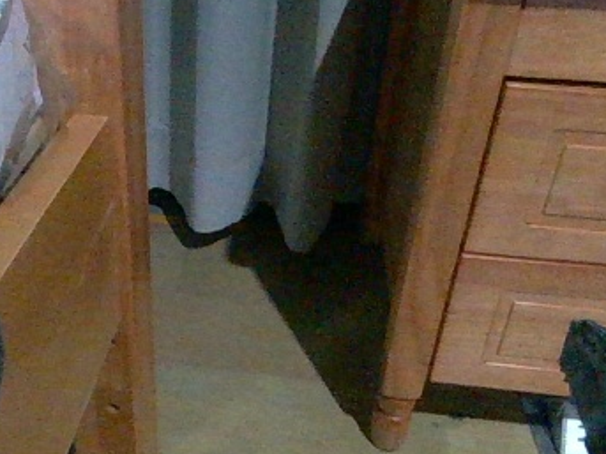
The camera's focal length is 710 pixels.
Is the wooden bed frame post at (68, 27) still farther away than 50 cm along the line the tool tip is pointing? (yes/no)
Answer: no
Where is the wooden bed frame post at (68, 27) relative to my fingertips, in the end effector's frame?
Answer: left by 9 cm, then down by 4 cm, then forward by 31 cm
